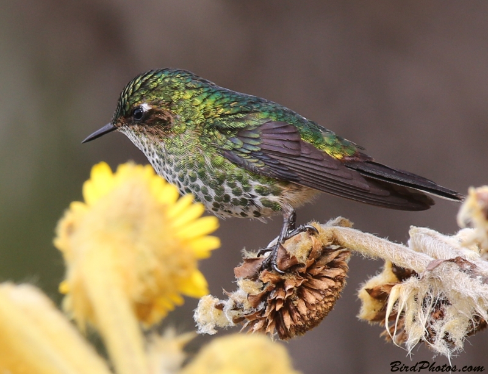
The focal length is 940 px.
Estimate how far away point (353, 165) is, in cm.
27.2
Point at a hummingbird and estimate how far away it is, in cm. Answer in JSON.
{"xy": [253, 154], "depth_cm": 27.1}
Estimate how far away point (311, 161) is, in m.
0.27
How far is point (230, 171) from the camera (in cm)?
26.9
